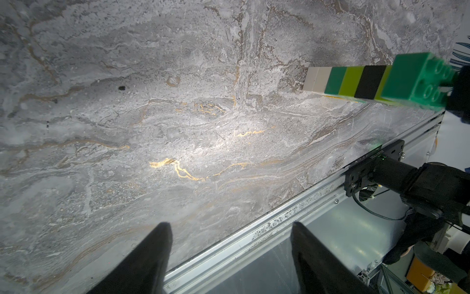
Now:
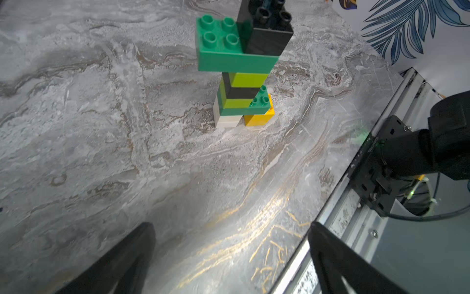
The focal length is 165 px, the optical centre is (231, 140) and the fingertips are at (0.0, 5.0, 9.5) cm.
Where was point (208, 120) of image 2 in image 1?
[301, 81]
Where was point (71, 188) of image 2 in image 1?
[182, 94]
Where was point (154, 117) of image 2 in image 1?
[265, 52]
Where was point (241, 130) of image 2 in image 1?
[317, 103]
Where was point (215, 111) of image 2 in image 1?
[308, 74]
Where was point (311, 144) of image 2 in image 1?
[347, 137]
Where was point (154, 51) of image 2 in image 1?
out of view
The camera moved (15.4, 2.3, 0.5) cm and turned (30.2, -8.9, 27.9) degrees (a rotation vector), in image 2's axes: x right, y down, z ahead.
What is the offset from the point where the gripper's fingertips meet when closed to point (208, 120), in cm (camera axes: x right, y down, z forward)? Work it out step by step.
Same point in image 1: (301, 81)
Lens distortion: small
Without the rotation = (301, 81) rotated by (-30.2, 8.9, -27.9) degrees = (309, 135)
Shift in x = 309 - 208 = 101 px
Pixels from centre = 309 - 231 = 78 px
Depth = (focal length * move right - pixels from centre * move ahead) / shift = (165 * 15.4 - 78 * 0.5) / 101 = (2541 - 39) / 101 = 2502 / 101 = 24.8 cm
Right of the camera ≈ -3.5 cm
Down from the camera ≈ -2.7 cm
Offset = (right, down, depth) - fingertips = (-3.5, -2.7, 24.8) - (0.0, 5.0, 9.5) = (-3.5, -7.7, 15.3) cm
Would the fingertips close on that exact spot? no
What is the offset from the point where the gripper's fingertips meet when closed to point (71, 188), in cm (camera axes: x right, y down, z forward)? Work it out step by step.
Same point in image 1: (182, 94)
Lens distortion: small
Without the rotation = (182, 94) rotated by (-30.2, 8.9, -27.9) degrees = (213, 202)
Shift in x = 213 - 71 = 142 px
Pixels from centre = 213 - 231 = -18 px
Depth = (focal length * move right - pixels from centre * move ahead) / shift = (165 * 15.4 - (-18) * 0.5) / 142 = (2541 - (-9)) / 142 = 2550 / 142 = 18.0 cm
Right of the camera ≈ -17.5 cm
Down from the camera ≈ 4.9 cm
Offset = (right, down, depth) - fingertips = (-17.5, 4.9, 18.0) - (0.0, 5.0, 9.5) = (-17.5, -0.1, 8.5) cm
Would the fingertips close on that exact spot? no
